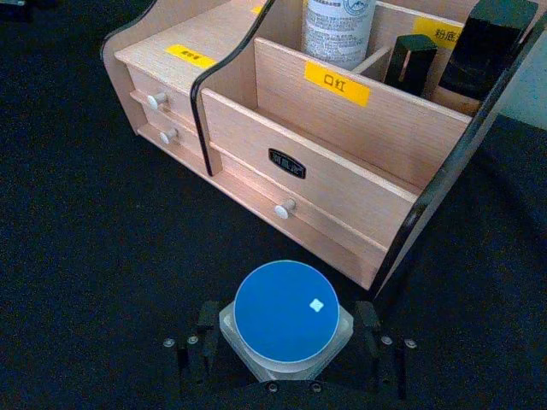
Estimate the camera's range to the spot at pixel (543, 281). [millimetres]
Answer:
approx. 231 millimetres
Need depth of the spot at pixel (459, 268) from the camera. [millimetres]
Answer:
approx. 239 millimetres
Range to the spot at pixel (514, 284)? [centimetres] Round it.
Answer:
approx. 23 centimetres
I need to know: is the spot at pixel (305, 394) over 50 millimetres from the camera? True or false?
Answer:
true
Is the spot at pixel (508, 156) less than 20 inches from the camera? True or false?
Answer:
true
